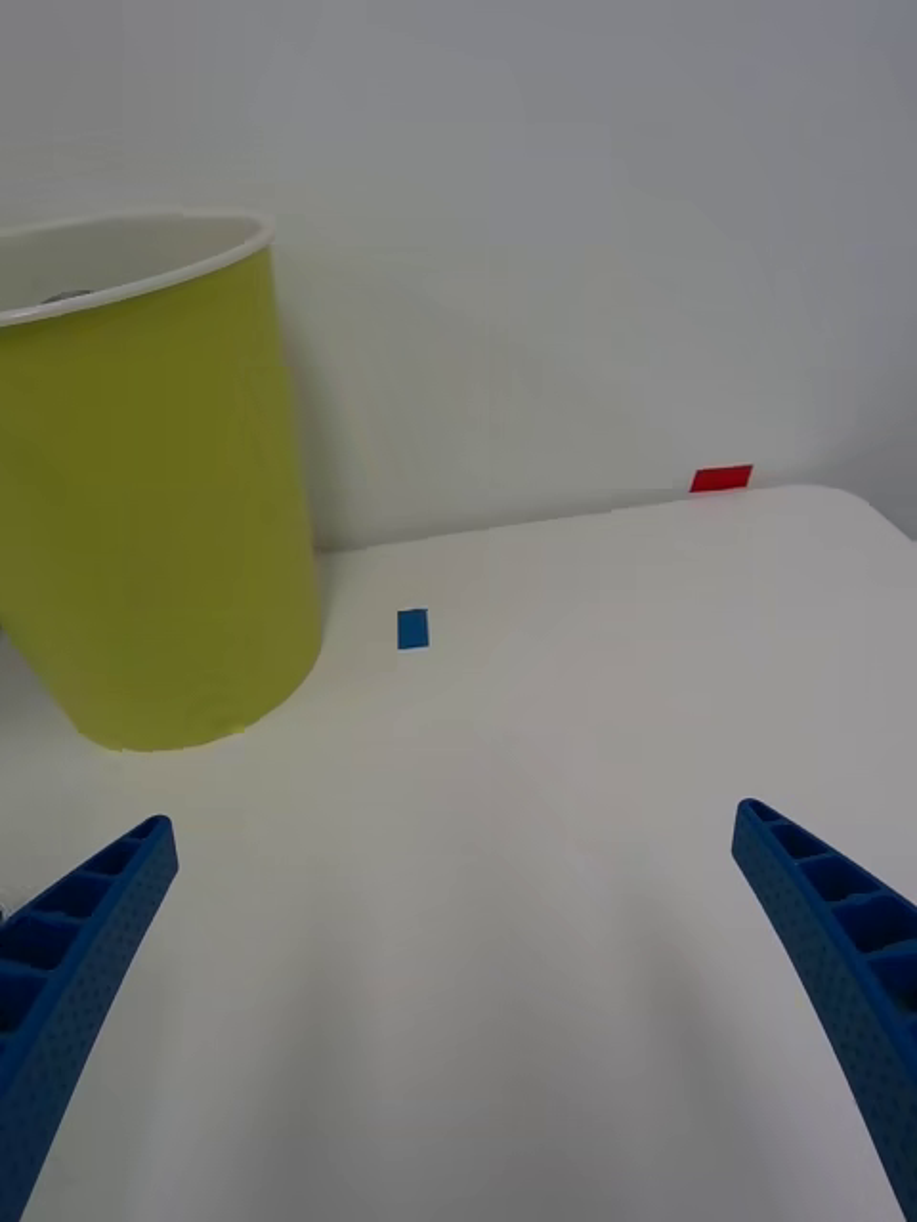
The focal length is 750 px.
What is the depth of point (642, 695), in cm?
39.9
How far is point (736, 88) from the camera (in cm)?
39.0
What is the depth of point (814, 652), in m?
0.414
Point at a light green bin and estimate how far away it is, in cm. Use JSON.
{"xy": [146, 478], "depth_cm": 29.9}
